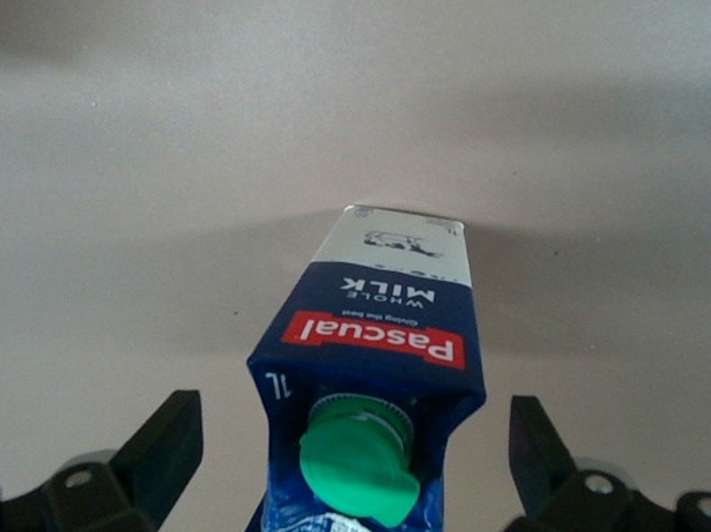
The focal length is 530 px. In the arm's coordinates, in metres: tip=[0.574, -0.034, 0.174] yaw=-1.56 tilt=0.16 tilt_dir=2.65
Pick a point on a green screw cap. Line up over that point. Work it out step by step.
Green screw cap: pixel (354, 461)
Going straight down, the gripper lands at: (356, 423)
Offset right in the image ≈ 0.002 m
Offset up in the image ≈ 0.001 m
Image right, in the arm's axes = (cos(yaw), sin(yaw)) = (cos(-1.56), sin(-1.56)) = (0.011, -1.000)
Image up, in the arm's axes = (-sin(yaw), cos(yaw)) = (1.000, 0.011)
Move = offset right · image right + offset up · image up = 0.002 · (0.011, -1.000) + 0.001 · (1.000, 0.011) = (0.001, -0.002) m
Goal = tip + move = (0.574, -0.034) + (0.001, -0.002) = (0.575, -0.036) m
Length of the move = √(0.001² + (-0.002)²) = 0.002 m
Lined up before the move (within 0.02 m)? 0.002 < 0.02, so yes
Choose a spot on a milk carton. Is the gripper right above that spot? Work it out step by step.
Milk carton: pixel (373, 355)
Going straight down, the gripper lands at: (356, 423)
Offset right in the image ≈ 0.006 m
Offset up in the image ≈ 0.023 m
Image right, in the arm's axes = (cos(yaw), sin(yaw)) = (cos(-1.56), sin(-1.56)) = (0.011, -1.000)
Image up, in the arm's axes = (-sin(yaw), cos(yaw)) = (1.000, 0.011)
Move = offset right · image right + offset up · image up = 0.006 · (0.011, -1.000) + 0.023 · (1.000, 0.011) = (0.023, -0.006) m
Goal = tip + move = (0.574, -0.034) + (0.023, -0.006) = (0.597, -0.040) m
Length of the move = √(0.023² + (-0.006)²) = 0.024 m
Lined up (within 0.02 m)? 0.024 ≥ 0.02, so no
